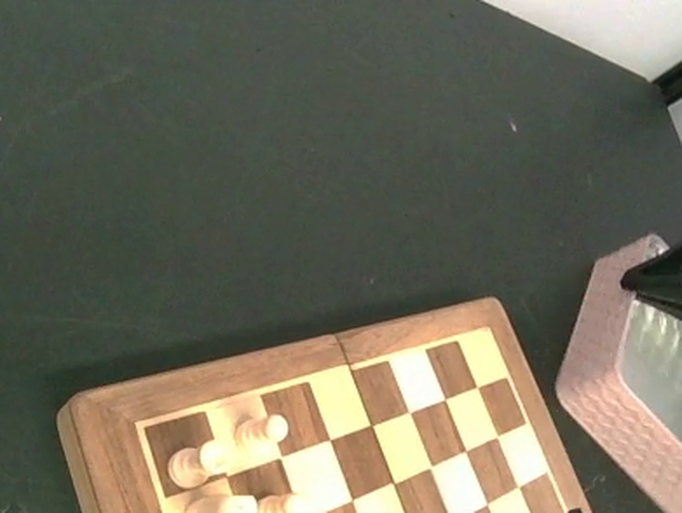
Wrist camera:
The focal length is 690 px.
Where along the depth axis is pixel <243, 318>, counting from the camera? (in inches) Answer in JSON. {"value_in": 14.2}
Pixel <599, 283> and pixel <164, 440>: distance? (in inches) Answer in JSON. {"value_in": 15.4}
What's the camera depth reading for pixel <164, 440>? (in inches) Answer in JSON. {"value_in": 11.0}
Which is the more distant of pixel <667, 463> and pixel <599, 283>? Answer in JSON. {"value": "pixel <599, 283>"}
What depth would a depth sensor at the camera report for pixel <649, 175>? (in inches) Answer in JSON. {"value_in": 28.6}
